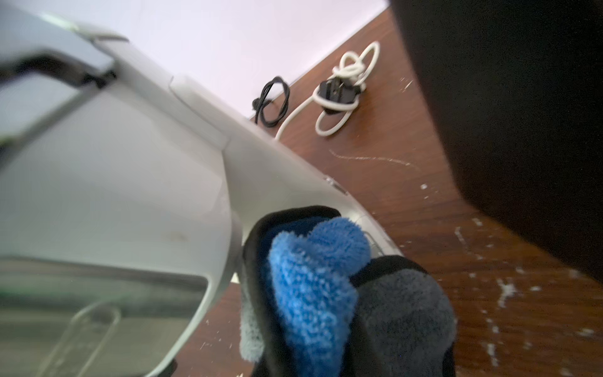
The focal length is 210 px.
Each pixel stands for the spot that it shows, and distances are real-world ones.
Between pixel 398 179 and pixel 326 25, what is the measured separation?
1.216ft

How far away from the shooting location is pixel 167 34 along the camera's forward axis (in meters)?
0.472

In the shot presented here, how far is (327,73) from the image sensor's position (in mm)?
409

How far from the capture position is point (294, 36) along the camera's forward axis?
0.452 m

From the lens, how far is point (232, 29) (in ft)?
1.482

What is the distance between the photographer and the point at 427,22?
0.226 ft

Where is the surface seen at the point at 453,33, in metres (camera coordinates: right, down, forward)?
(0.045, -0.046, 0.066)

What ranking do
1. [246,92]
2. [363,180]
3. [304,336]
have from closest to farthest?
[304,336], [363,180], [246,92]

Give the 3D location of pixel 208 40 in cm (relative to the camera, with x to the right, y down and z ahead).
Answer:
(-23.0, -31.4, 47.6)

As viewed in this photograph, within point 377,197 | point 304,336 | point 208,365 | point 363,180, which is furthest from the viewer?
point 208,365

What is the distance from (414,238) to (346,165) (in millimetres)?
123

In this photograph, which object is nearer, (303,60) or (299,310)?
(299,310)

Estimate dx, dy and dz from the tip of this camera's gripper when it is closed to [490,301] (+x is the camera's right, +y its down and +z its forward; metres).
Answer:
(0.118, 0.018, 0.043)

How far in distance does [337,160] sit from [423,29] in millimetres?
221

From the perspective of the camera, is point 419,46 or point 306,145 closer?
point 419,46

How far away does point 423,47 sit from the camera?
0.078 m

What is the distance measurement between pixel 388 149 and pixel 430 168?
2.09 inches

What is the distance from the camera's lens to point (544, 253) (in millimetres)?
130

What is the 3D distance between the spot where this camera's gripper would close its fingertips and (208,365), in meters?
0.341

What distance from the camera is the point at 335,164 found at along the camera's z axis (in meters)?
0.293

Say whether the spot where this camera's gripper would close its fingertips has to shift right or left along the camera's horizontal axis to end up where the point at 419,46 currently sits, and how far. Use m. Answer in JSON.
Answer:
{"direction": "right", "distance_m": 0.041}

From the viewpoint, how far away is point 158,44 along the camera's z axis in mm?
492

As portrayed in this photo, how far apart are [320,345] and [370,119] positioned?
0.268m

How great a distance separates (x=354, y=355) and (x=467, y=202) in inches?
6.36

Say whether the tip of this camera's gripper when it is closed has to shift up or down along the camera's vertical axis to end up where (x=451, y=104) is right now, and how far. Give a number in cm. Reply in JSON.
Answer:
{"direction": "up", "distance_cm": 8.5}

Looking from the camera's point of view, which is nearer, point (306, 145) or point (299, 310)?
point (299, 310)

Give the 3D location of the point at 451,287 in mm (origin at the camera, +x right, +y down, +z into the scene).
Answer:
(104, 67, 154)
